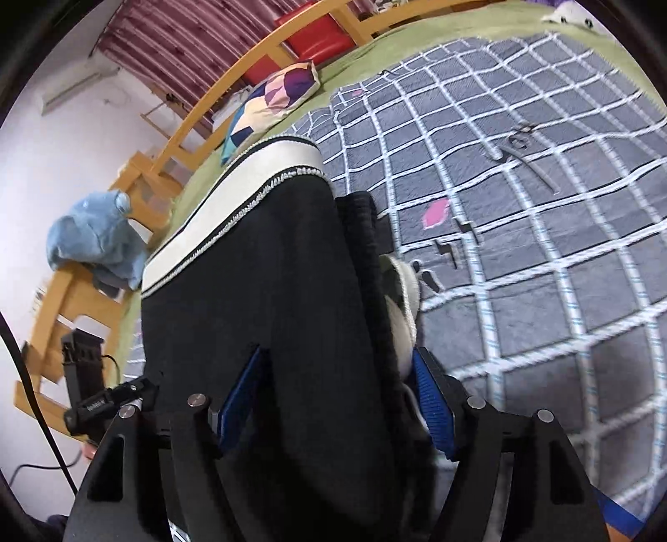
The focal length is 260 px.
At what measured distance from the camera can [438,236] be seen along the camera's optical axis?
14.2 centimetres

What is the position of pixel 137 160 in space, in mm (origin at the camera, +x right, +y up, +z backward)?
(-1035, 643, -914)

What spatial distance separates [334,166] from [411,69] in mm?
242

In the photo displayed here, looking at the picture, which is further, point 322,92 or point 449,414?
point 322,92

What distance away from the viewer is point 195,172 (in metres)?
1.006

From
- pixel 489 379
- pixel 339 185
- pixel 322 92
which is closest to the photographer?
pixel 489 379

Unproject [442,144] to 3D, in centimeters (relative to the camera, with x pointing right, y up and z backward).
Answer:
(8.4, 11.3, -17.5)

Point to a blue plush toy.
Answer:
[96, 233]

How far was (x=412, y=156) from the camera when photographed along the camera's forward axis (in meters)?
0.191

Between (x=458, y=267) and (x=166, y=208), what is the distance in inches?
55.79

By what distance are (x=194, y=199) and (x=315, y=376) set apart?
3.058ft

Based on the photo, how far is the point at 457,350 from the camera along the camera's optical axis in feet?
0.348

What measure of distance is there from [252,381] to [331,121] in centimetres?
33.2

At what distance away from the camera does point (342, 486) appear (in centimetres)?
7.8

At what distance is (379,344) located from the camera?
109mm

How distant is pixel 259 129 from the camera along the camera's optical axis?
0.574m

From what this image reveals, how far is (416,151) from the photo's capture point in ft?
0.622

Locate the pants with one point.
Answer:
(271, 271)

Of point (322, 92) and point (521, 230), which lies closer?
point (521, 230)
